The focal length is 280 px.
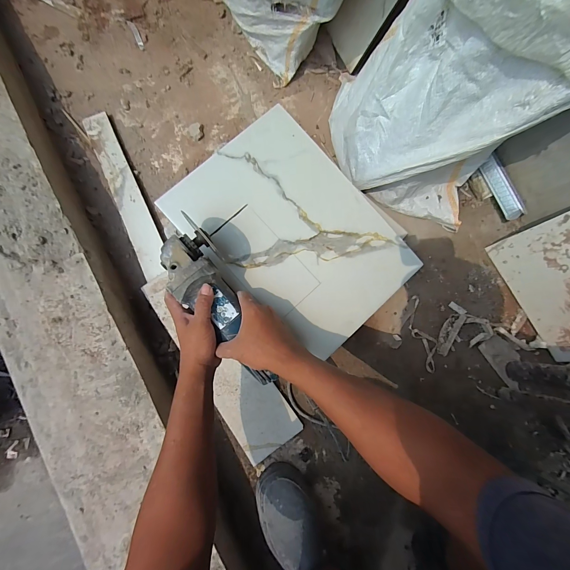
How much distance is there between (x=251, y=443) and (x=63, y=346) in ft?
1.186

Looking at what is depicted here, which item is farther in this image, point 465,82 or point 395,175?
point 395,175

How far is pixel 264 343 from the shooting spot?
0.364 meters

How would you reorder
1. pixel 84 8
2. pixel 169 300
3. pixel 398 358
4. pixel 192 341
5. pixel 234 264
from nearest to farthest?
pixel 192 341 < pixel 169 300 < pixel 234 264 < pixel 398 358 < pixel 84 8

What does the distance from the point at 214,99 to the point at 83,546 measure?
2.757 feet

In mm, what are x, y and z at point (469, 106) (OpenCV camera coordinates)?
(266, -257, 401)

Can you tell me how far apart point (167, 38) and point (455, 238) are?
2.544ft

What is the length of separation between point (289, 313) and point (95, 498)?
411 mm

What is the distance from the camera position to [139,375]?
44.9 centimetres

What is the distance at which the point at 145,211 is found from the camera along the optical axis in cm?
56.0

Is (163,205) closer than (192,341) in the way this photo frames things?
No

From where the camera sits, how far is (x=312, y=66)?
0.628 meters

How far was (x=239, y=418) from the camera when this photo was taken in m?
0.525

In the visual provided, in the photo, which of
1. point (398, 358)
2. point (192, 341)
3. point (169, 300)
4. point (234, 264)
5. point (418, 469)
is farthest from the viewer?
point (398, 358)

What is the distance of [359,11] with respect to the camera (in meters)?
0.560

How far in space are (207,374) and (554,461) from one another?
70.3 cm

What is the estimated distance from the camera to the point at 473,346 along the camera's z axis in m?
0.567

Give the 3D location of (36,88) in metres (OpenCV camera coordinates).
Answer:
(-0.533, -0.421, 0.596)

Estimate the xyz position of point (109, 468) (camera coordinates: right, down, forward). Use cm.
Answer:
(-27.2, 28.5, 43.2)

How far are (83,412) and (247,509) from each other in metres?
0.332

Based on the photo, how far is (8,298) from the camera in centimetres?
45.7

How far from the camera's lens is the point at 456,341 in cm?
57.0
